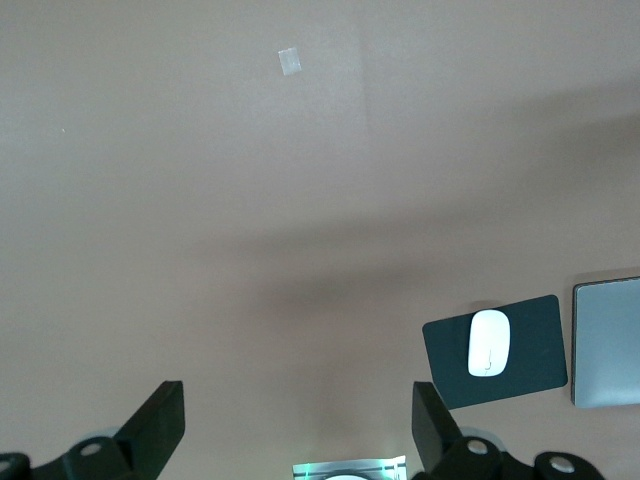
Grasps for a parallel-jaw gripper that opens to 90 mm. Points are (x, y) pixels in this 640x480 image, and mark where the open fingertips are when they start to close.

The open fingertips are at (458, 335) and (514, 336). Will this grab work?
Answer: Yes

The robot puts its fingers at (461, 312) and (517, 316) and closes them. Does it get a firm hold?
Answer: No

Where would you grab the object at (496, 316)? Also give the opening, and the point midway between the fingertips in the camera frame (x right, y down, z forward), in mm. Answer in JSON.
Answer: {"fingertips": [[460, 342], [511, 338]], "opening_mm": 77, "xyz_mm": [250, 148, 592]}

